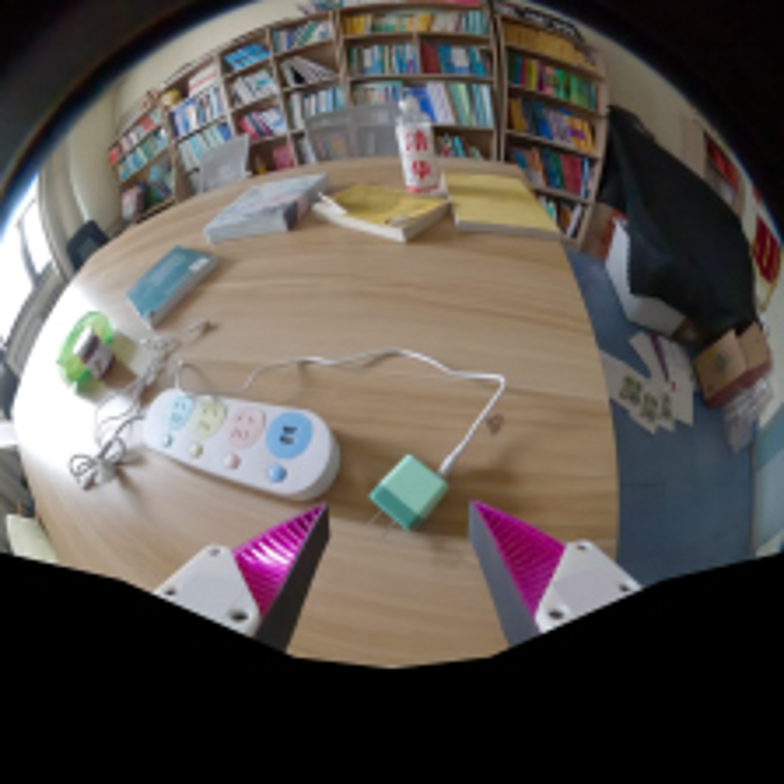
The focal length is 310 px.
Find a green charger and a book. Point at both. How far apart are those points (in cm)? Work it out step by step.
Green charger: pixel (411, 491), depth ≈ 20.4 cm
Book: pixel (393, 218), depth ≈ 40.5 cm
Gap across the image ≈ 32.7 cm
Depth gap = 40.5 - 20.4 = 20.1 cm
Straight-line distance = √(gap across the image² + depth gap²) = √(32.7² + 20.1²) = 38.4 cm
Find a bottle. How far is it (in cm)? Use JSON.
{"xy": [418, 148], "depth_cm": 38.6}
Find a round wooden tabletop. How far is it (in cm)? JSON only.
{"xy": [526, 334], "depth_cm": 30.4}
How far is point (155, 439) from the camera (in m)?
0.238
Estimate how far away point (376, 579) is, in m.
0.198
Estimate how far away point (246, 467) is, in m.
0.220
